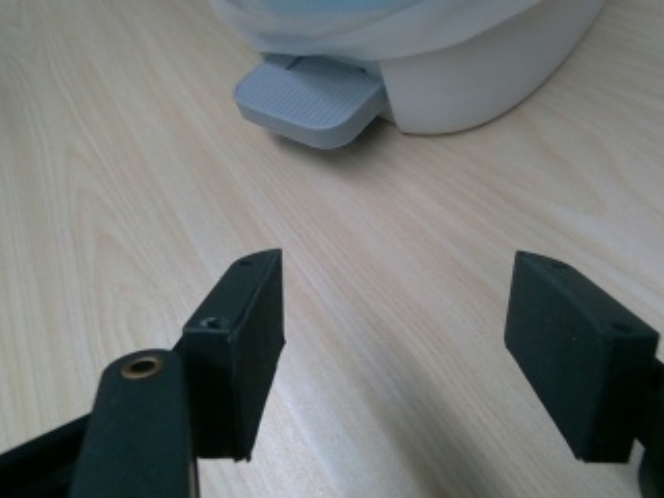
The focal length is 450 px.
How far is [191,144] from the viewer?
0.782ft

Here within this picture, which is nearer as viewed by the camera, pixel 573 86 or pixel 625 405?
pixel 625 405

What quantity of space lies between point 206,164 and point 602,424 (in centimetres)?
20.1

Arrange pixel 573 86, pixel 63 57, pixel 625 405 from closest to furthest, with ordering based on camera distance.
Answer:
pixel 625 405, pixel 573 86, pixel 63 57

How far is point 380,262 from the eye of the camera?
0.169 metres

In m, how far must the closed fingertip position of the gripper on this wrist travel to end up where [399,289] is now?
0.051

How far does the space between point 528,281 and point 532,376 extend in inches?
0.77

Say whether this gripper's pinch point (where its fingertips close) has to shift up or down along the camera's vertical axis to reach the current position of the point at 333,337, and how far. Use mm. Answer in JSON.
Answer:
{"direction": "down", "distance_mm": 22}

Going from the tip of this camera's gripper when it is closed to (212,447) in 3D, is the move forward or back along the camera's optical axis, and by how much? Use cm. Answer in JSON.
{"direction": "back", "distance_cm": 3.8}

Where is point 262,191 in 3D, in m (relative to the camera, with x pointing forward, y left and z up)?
(0.205, 0.031, 0.026)

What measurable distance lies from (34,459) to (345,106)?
0.149 m

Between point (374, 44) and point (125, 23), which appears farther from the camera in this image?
point (125, 23)

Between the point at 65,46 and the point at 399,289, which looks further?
the point at 65,46

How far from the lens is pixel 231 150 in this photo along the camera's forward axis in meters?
0.227

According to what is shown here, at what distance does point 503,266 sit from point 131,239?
0.164 meters

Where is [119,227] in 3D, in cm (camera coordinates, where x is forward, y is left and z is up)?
(22.0, 10.2, 1.0)

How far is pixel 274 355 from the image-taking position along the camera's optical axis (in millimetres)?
95

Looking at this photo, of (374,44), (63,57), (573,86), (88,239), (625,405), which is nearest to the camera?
(625,405)

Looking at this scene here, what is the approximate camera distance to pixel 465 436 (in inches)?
5.11

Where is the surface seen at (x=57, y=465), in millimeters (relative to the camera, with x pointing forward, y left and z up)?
(65, 39, -31)

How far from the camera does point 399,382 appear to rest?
144 mm

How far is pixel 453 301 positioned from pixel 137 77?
248 millimetres

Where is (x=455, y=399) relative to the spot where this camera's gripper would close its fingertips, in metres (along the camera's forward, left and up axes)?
(0.024, -0.024, -0.038)

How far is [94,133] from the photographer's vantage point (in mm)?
269

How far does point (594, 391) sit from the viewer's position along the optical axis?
0.228 ft

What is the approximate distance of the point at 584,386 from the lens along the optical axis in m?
0.072
